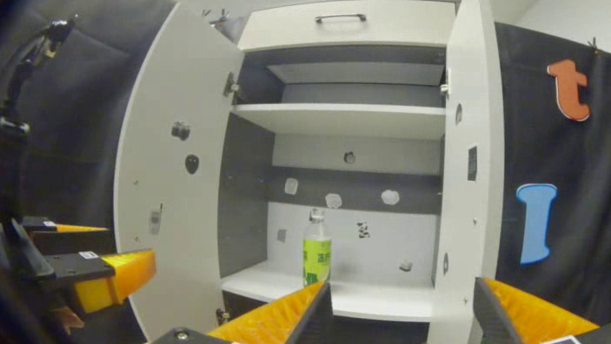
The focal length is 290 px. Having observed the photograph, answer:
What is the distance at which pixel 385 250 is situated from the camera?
76.5 cm

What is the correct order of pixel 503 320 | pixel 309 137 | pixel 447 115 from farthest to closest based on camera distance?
pixel 309 137 > pixel 447 115 > pixel 503 320

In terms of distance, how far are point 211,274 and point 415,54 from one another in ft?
2.344

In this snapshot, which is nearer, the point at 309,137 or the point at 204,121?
the point at 204,121

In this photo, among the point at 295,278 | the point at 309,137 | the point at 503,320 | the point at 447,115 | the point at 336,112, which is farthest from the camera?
the point at 309,137

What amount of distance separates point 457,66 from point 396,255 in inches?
24.21

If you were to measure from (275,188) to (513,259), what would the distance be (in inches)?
33.14

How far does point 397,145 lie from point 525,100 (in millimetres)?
516

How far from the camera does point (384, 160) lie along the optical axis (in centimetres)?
79.0

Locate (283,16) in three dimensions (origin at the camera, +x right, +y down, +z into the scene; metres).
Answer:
(-0.087, -0.432, 0.606)

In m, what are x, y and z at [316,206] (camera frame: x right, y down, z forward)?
(0.032, 0.118, 0.848)

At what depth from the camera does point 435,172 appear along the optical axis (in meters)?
0.730

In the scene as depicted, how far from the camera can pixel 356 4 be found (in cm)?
55.2

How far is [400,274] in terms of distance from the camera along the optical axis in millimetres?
738

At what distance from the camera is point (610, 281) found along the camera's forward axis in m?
0.509

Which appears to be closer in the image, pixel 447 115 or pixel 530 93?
pixel 447 115

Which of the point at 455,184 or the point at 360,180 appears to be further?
the point at 360,180

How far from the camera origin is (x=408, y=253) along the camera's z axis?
0.738m

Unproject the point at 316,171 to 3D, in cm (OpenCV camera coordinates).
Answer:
(3.4, -0.1, 85.6)

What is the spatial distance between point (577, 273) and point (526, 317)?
108.8 centimetres

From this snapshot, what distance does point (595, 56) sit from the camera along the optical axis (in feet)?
1.932

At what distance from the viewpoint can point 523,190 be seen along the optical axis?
70.5 centimetres

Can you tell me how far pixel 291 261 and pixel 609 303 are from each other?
1293 millimetres
